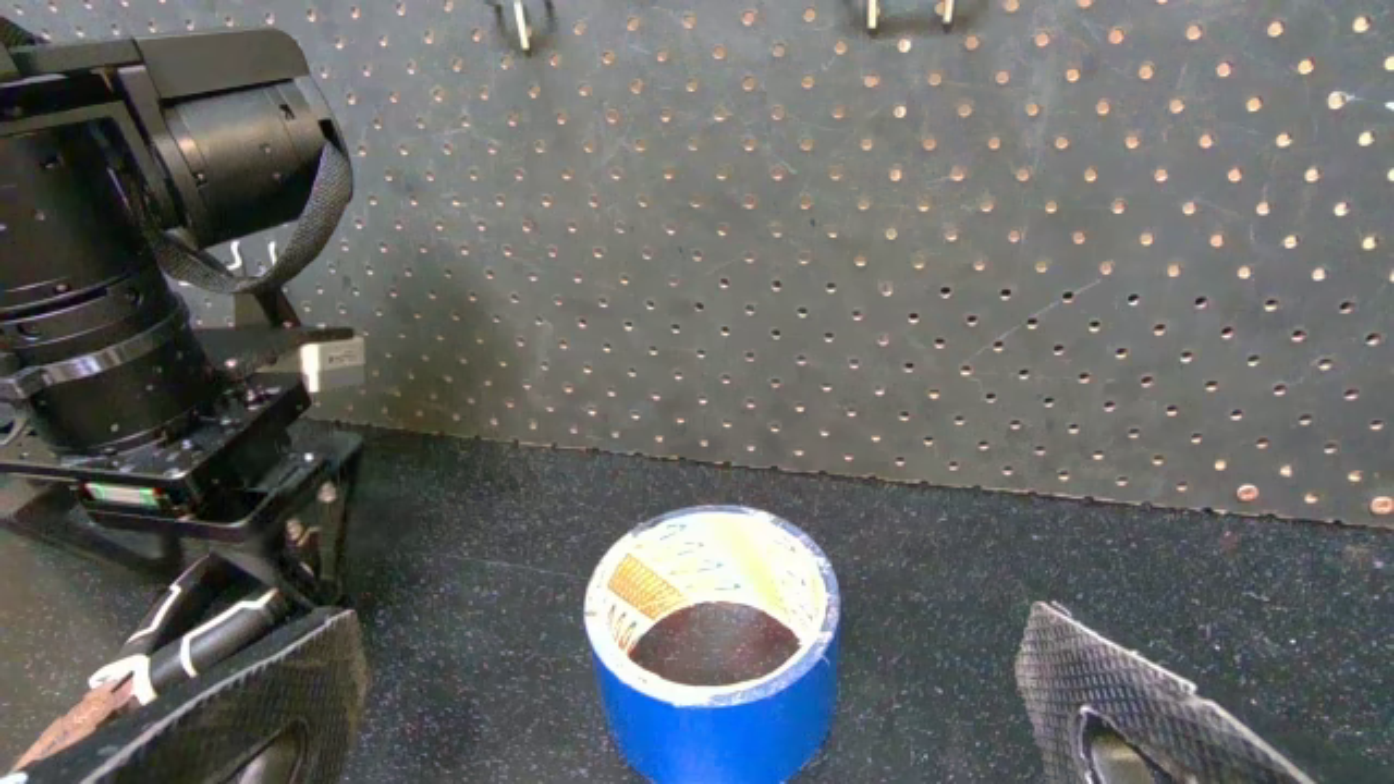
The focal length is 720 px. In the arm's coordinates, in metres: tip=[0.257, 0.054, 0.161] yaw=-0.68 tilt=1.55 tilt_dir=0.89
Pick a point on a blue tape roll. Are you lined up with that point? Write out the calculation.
Blue tape roll: at (715, 650)
Going straight down, the gripper lands: below the picture
Gap right in the picture ≈ -0.002 m
Gap up in the picture ≈ 0.128 m
Picture right, in the arm's axes = (cos(yaw), sin(yaw)) = (cos(-0.68), sin(-0.68)) = (0.778, -0.629)
Picture up, in the arm's axes = (-sin(yaw), cos(yaw)) = (0.629, 0.778)
Move = gap right * picture right + gap up * picture up = -0.002 * (0.778, -0.629) + 0.128 * (0.629, 0.778) = (0.079, 0.101) m
Goal = tip + move = (0.257, 0.054) + (0.079, 0.101) = (0.336, 0.155) m
Length of the move = sqrt(0.079^2 + 0.101^2) = 0.128 m
Lined up (within 0.02 m)? 0.128 >= 0.02, so no
